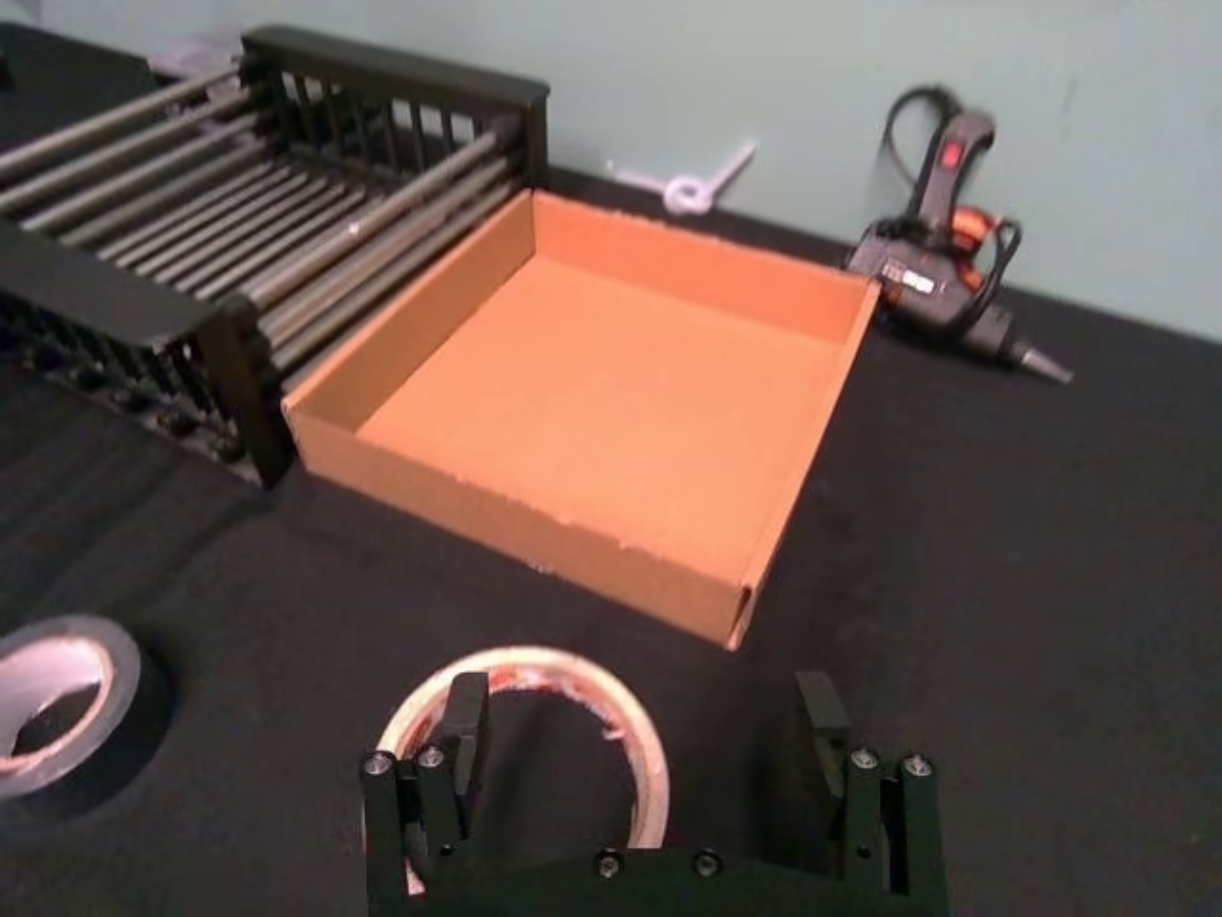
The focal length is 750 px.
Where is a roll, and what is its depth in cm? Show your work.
Pixel: (58, 658)
Opposite edges: (85, 616), (85, 810)
Size in the image = 810 - 616 = 194 px
Actual size ≈ 6.1 cm
Depth = focal length * actual size / size in the image = 750 * 6.1 / 194 = 23.6 cm
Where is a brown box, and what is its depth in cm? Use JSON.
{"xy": [600, 390], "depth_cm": 36.3}
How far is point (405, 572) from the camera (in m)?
0.292
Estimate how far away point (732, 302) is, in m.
0.404
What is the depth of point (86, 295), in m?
0.272
